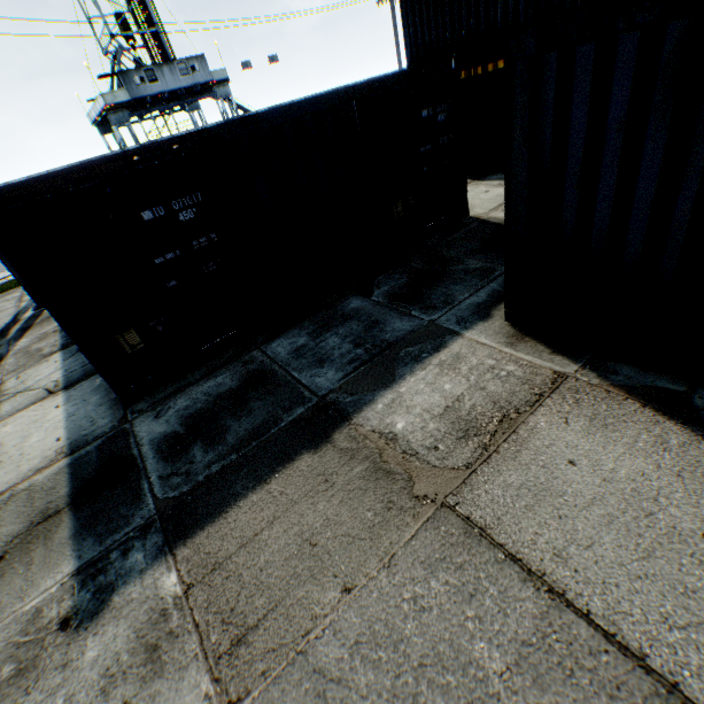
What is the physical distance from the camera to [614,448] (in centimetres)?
315

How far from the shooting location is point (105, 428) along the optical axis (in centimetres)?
513

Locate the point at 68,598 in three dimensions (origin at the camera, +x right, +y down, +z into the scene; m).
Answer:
(-2.48, 2.16, 3.23)

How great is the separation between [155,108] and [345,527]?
126 feet

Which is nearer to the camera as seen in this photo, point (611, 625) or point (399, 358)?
point (611, 625)

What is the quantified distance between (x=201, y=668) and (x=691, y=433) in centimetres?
422

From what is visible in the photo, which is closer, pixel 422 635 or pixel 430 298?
pixel 422 635

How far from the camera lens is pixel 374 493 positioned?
335cm

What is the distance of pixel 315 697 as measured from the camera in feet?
7.59

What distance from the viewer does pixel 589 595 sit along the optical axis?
240 cm

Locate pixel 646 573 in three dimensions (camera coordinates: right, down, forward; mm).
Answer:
(1919, 1446, 2420)

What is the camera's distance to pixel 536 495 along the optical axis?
2.99m

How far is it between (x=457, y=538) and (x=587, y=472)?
3.99 feet

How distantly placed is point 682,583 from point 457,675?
1.53m

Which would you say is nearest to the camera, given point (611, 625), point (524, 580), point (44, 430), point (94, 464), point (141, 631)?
point (611, 625)

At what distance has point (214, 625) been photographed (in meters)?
2.78

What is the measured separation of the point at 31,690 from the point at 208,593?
1.34 meters

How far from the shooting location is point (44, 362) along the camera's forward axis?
749 centimetres

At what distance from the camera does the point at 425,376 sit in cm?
444

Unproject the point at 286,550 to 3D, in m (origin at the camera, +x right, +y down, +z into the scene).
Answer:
(-0.55, 1.68, 3.11)

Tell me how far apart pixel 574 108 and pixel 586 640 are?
3980 millimetres

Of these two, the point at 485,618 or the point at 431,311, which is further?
the point at 431,311

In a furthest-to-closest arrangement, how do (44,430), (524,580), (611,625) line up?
(44,430)
(524,580)
(611,625)
